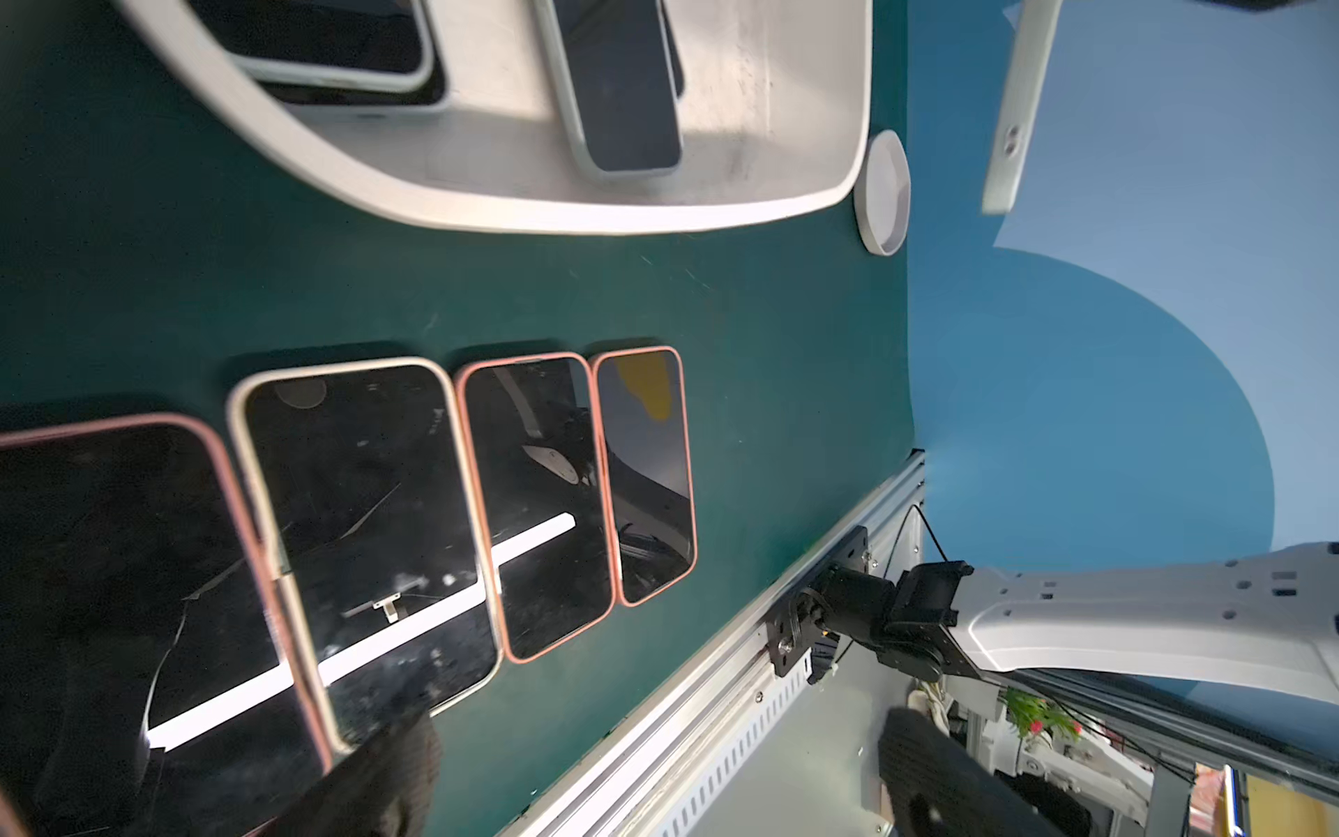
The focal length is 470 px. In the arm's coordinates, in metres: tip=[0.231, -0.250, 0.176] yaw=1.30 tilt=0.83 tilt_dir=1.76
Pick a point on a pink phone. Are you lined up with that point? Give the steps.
Pink phone: at (639, 376)
Where the gripper would land if lowered straight down: (412, 531)
Gap right in the image ~ 0.132 m
Gap up in the image ~ 0.063 m
Image right, in the arm's axes = (cos(yaw), sin(yaw)) = (cos(1.30), sin(1.30)) = (0.267, 0.964)
Image up, in the arm's axes = (-sin(yaw), cos(yaw)) = (-0.964, 0.267)
Move = gap right * image right + gap up * image up = 0.132 * (0.267, 0.964) + 0.063 * (-0.964, 0.267) = (-0.025, 0.144) m
Goal = tip + move = (0.231, -0.250) + (-0.025, 0.144) = (0.206, -0.106) m
Distance to move = sqrt((-0.025)**2 + 0.144**2) = 0.146 m
Lined up (within 0.02 m)? 0.146 >= 0.02, so no
